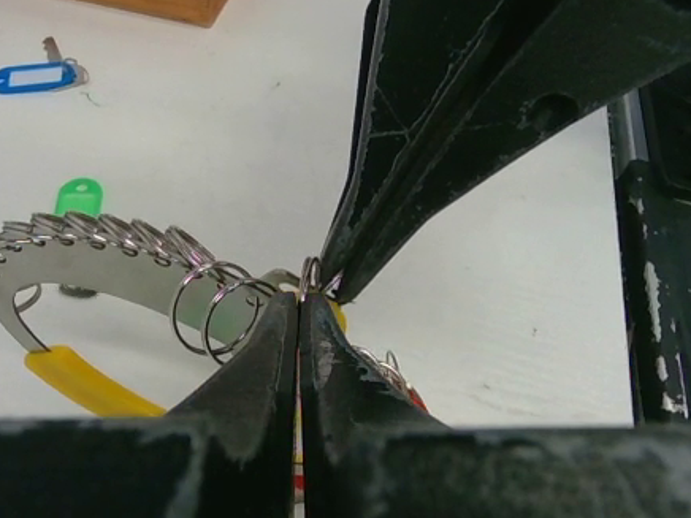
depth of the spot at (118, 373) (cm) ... 26
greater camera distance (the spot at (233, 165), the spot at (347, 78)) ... spot at (347, 78)
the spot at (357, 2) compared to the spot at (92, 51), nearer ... spot at (92, 51)
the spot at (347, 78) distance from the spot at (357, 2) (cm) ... 9
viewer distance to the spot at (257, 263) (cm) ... 30
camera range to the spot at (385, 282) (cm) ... 30
